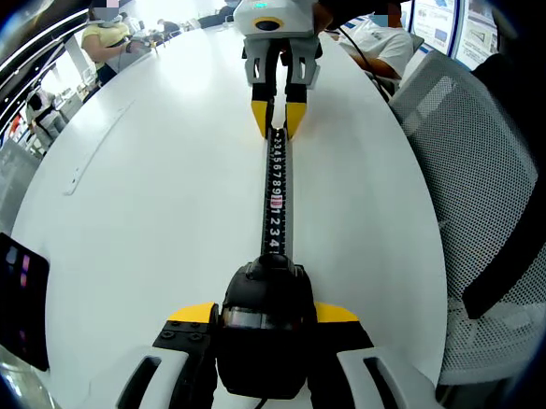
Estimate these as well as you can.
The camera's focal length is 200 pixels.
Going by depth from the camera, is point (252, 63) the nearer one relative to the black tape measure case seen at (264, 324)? no
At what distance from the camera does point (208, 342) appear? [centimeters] ~6.5 centimeters
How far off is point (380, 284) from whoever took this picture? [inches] ~6.1 inches
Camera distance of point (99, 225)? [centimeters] ~20.0 centimeters
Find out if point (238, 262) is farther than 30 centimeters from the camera no
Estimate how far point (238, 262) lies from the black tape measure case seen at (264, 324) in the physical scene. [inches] ~4.3 inches
